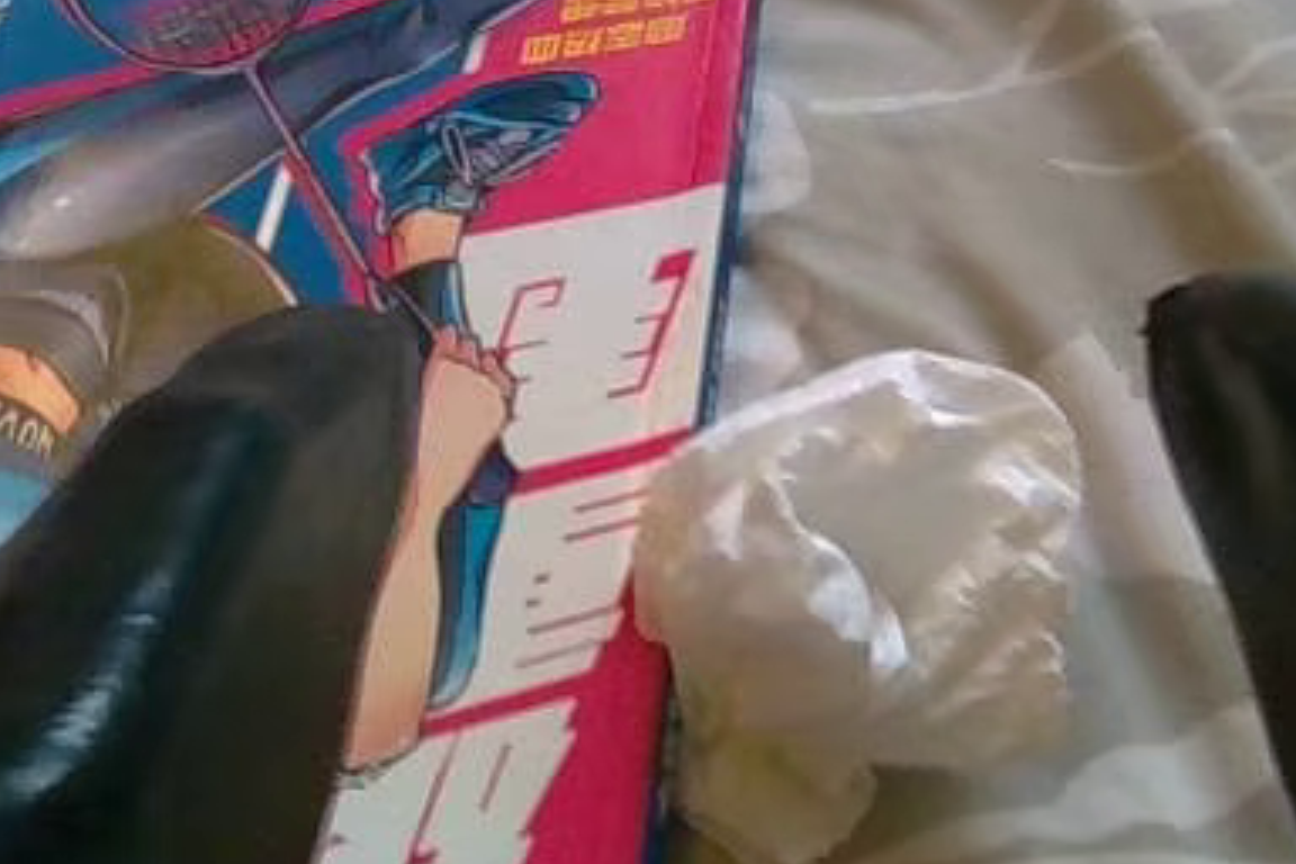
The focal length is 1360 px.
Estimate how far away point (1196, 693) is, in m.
0.19
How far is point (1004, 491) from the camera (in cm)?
17.2
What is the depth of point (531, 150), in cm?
22.3
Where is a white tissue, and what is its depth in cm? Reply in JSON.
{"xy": [852, 545], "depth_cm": 16.7}
